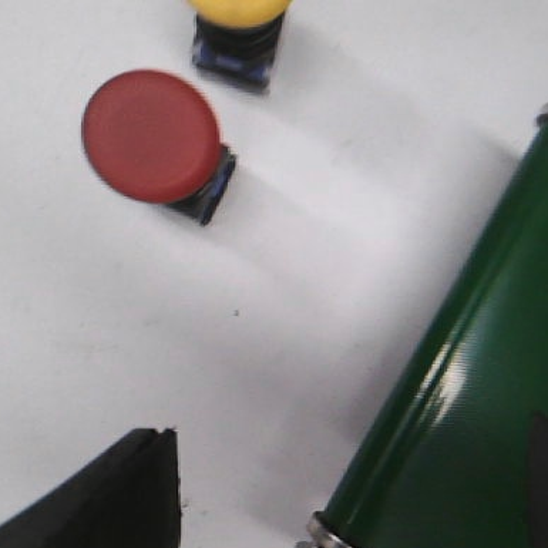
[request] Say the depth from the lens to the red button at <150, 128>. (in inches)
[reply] 7.8
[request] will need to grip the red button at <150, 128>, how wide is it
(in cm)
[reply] 3.8
